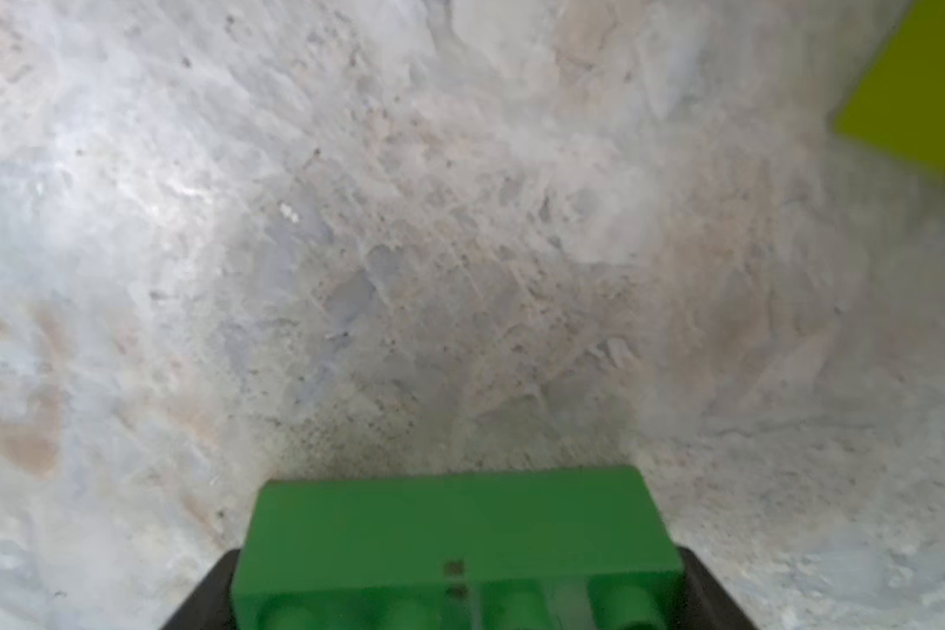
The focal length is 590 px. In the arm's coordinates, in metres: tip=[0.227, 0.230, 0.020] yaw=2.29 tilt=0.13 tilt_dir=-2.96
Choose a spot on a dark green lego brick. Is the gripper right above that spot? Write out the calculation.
Dark green lego brick: at (469, 599)
Going straight down, the gripper lands at: (452, 572)
Error right in the image ≈ 0.001 m
Error up in the image ≈ 0.011 m, ignoring height (the point only appears below the landing spot because of the viewpoint)
Image right, in the arm's axes = (cos(yaw), sin(yaw)) = (cos(2.29), sin(2.29)) = (-0.659, 0.752)
Image up, in the arm's axes = (-sin(yaw), cos(yaw)) = (-0.752, -0.659)
Move = error right · image right + error up · image up = 0.001 · (-0.659, 0.752) + 0.011 · (-0.752, -0.659) = (-0.009, -0.006) m
New position = tip + move = (0.227, 0.230) + (-0.009, -0.006) = (0.218, 0.224) m
Distance to move = √((-0.009)² + (-0.006)²) = 0.011 m
Lined up (within 0.02 m)? 0.011 < 0.02, so yes
